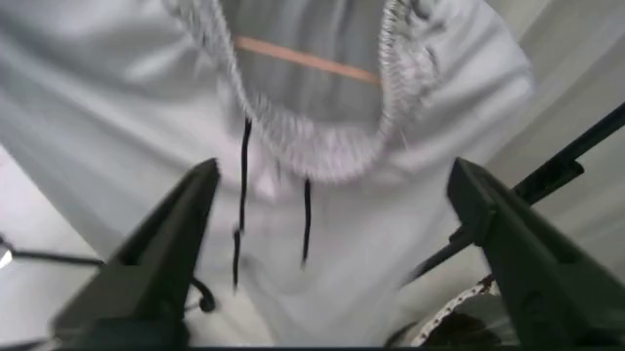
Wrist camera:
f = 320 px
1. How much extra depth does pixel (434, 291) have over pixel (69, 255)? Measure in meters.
0.184
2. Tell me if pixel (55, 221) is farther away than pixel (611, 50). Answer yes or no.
yes
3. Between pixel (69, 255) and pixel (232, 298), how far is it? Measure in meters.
0.503
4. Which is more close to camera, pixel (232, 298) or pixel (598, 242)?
pixel (232, 298)
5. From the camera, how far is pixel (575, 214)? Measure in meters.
1.114
